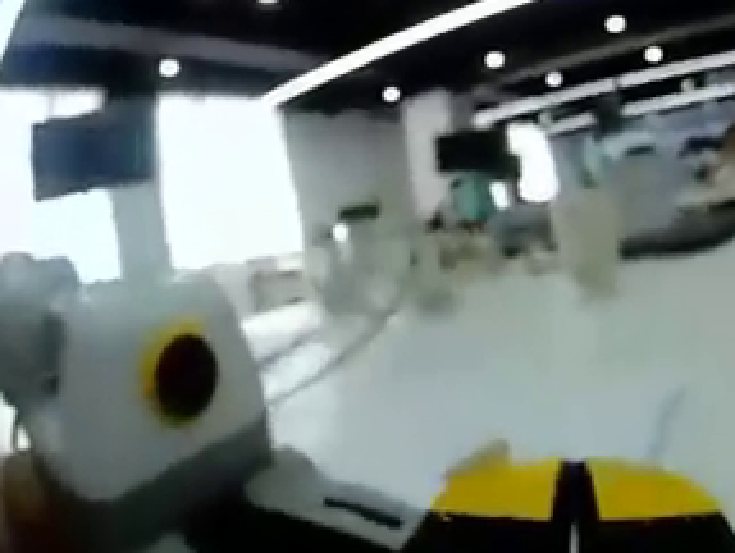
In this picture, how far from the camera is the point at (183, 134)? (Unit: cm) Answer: 472.1cm
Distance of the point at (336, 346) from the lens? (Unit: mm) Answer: 690mm
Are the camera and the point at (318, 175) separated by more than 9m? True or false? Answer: False
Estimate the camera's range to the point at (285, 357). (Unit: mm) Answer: 681mm
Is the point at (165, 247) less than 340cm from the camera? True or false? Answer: False
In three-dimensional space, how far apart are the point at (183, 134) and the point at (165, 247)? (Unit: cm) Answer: 102.9cm
